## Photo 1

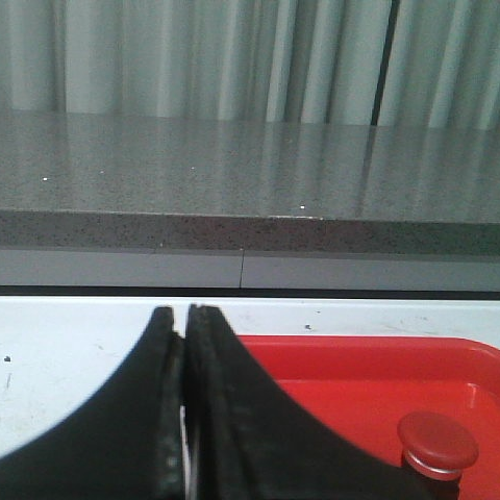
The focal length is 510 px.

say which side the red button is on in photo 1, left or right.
Right.
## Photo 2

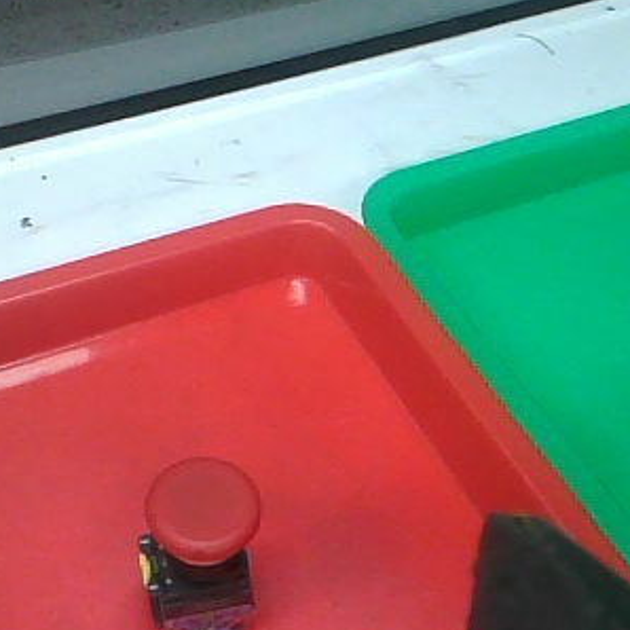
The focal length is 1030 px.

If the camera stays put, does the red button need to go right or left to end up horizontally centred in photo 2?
Right.
